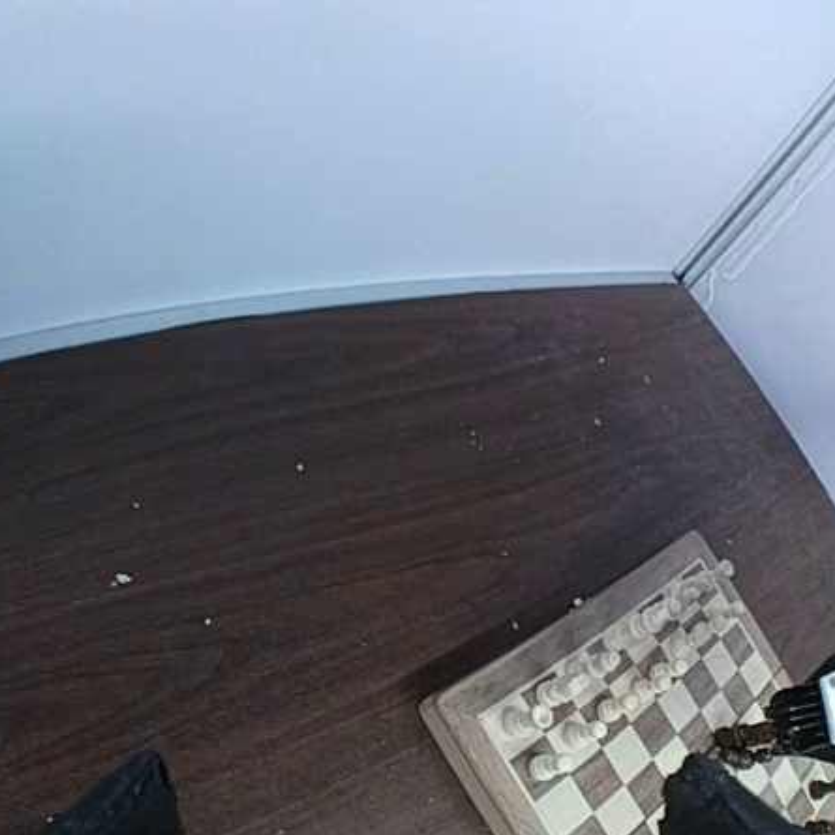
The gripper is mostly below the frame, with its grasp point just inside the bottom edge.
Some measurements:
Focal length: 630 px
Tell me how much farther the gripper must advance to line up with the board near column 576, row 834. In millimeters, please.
Around 144 mm to go.
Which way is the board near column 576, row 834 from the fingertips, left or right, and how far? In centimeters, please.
For the board near column 576, row 834: 9.2 cm right.
